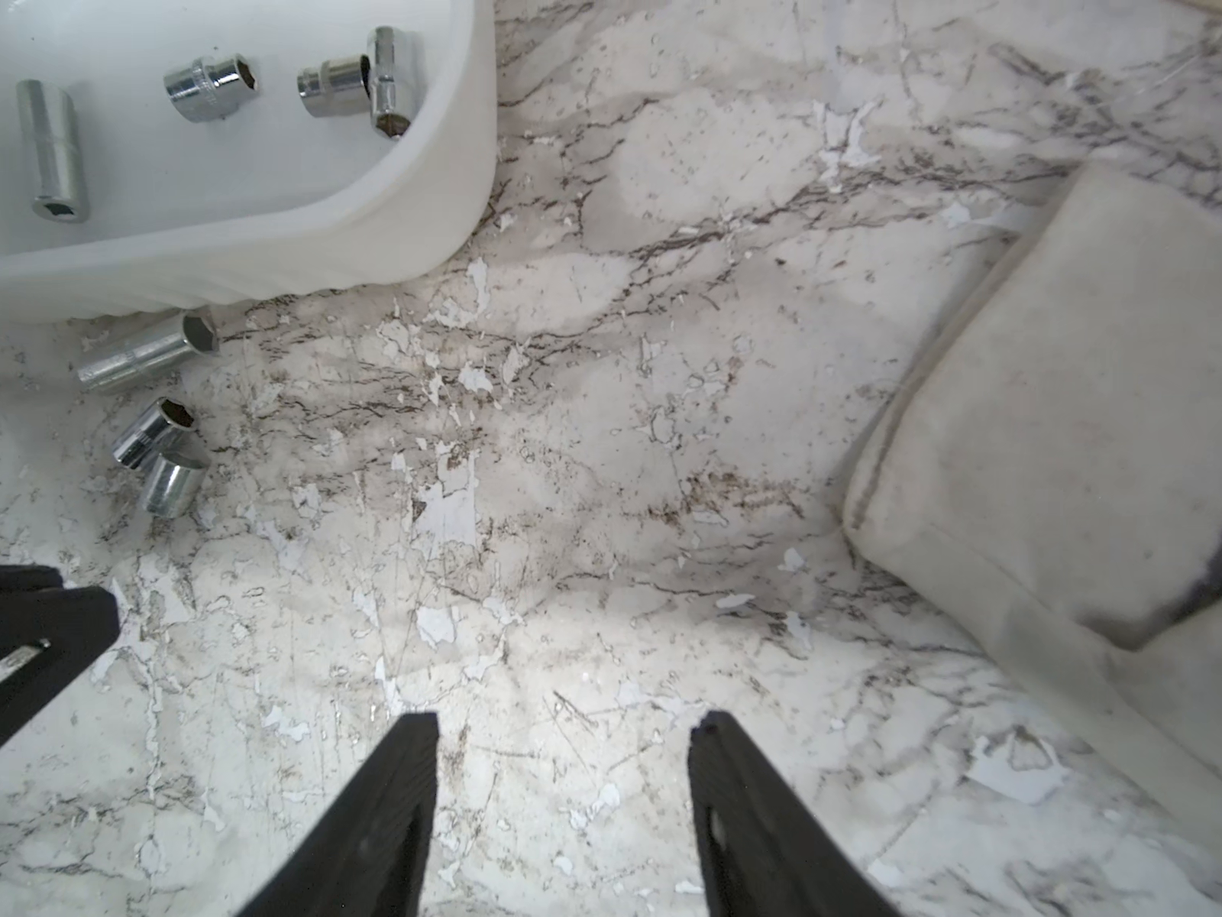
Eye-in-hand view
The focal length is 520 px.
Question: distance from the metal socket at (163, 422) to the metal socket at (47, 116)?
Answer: Around 129 millimetres.

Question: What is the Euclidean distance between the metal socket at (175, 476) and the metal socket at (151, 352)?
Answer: Around 44 millimetres.

